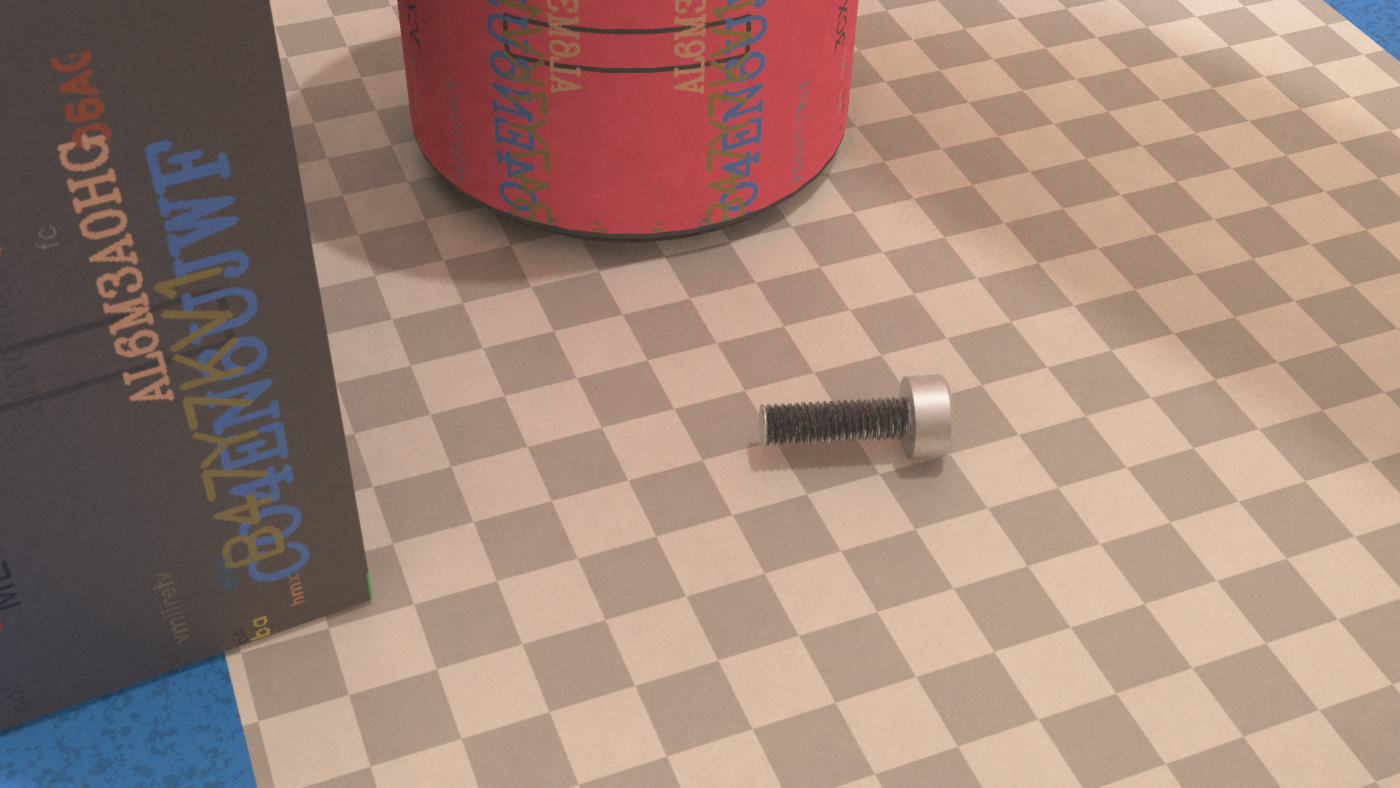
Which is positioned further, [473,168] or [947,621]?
[473,168]

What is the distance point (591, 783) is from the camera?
19.8cm

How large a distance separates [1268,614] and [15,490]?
15.0cm

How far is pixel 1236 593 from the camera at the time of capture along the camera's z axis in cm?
22.0

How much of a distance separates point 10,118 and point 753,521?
11.0 centimetres

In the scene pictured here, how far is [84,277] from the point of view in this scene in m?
0.17

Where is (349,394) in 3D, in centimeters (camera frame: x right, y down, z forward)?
(-5.0, 0.0, 24.4)

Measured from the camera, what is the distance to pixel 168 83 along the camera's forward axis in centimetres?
15.8

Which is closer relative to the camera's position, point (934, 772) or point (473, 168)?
point (934, 772)

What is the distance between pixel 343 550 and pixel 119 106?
0.07 meters

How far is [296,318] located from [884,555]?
84mm

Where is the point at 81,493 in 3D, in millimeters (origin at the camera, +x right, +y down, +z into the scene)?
(-66, 11, 183)

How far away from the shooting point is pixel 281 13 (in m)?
0.32

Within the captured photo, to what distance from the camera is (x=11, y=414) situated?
0.17m

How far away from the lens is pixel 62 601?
0.19 m

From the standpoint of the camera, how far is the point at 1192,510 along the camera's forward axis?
0.23m

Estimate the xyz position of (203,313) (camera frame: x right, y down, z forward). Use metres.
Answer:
(-0.051, -0.008, 0.176)

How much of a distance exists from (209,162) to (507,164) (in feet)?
0.32

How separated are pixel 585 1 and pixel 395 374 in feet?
0.20

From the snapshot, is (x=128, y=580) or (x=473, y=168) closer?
(x=128, y=580)

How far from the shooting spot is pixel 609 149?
25.3cm

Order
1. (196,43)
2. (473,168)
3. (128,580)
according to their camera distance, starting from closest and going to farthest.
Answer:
(196,43) < (128,580) < (473,168)

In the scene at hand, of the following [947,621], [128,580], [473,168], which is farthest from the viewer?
[473,168]
